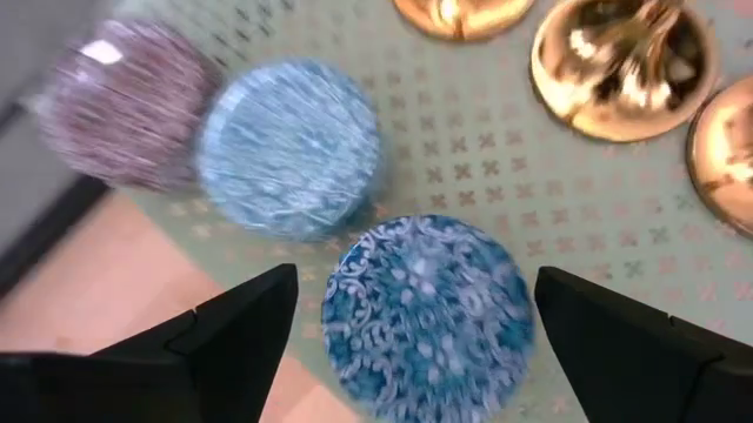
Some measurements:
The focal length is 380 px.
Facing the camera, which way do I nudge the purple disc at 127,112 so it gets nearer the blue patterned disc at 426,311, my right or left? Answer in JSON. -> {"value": "left"}
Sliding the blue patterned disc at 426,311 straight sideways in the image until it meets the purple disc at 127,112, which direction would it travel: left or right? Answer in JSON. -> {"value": "left"}
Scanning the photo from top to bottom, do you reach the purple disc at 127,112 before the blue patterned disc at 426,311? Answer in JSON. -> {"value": "yes"}
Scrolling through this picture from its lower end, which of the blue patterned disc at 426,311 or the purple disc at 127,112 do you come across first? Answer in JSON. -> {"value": "the blue patterned disc"}
